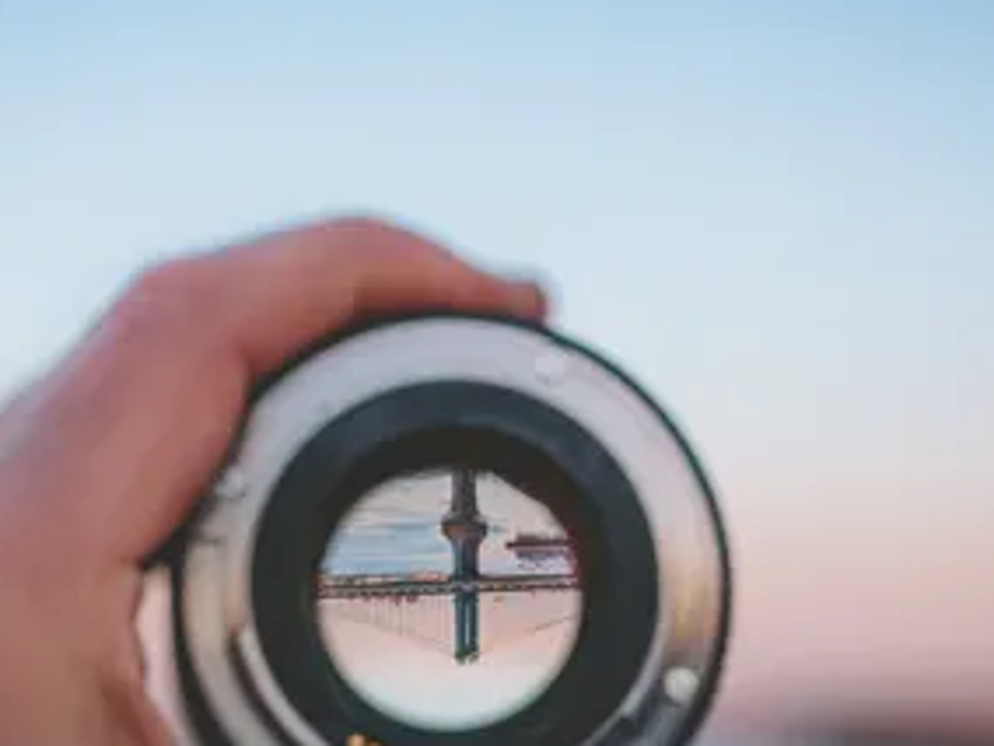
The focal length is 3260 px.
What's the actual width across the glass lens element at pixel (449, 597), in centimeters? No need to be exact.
3 cm
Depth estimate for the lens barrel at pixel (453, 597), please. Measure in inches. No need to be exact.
15 in
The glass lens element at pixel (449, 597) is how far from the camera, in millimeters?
385 mm
